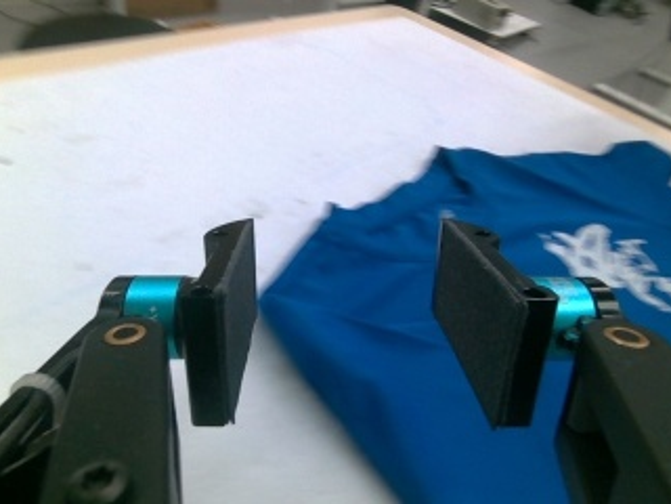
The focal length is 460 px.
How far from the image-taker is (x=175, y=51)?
1.297 feet

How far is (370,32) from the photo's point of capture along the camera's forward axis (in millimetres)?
529

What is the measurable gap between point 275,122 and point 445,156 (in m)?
0.13

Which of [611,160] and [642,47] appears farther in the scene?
[642,47]

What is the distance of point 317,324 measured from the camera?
195 millimetres

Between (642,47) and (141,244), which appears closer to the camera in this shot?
(141,244)

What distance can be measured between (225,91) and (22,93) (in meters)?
0.14

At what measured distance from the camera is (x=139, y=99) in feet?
1.07

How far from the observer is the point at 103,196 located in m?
0.25

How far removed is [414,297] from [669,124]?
2.77m

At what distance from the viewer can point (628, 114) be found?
0.51 meters

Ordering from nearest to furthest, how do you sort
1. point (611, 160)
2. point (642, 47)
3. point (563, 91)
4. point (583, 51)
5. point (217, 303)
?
point (217, 303) → point (611, 160) → point (563, 91) → point (583, 51) → point (642, 47)

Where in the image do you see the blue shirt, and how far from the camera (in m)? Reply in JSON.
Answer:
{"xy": [533, 253], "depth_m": 0.290}

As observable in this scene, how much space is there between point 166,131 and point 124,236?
106mm

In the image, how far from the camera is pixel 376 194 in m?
0.30

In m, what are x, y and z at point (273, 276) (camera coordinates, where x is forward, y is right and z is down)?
(0.232, -0.032, 0.012)

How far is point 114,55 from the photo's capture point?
366 mm

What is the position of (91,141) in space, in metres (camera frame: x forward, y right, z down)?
(0.280, -0.156, -0.070)
